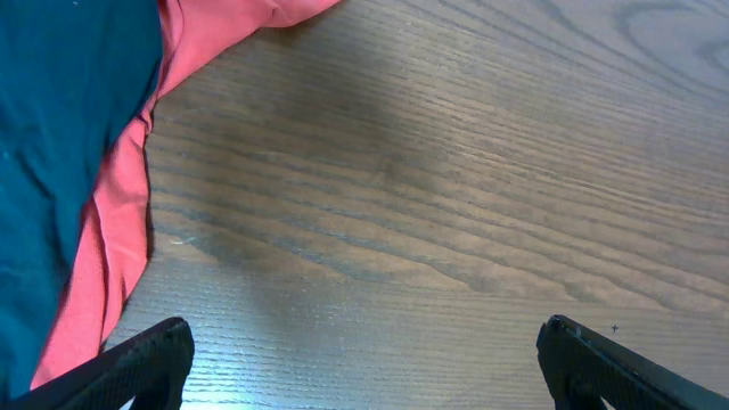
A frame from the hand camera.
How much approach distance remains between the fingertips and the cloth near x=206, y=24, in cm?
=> 16.5 cm
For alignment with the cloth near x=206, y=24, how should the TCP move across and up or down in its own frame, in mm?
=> left 92 mm; up 73 mm
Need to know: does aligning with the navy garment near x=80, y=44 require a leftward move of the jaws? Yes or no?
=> yes
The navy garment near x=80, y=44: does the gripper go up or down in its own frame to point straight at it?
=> up
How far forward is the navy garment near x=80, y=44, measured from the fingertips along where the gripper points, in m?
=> 0.117 m
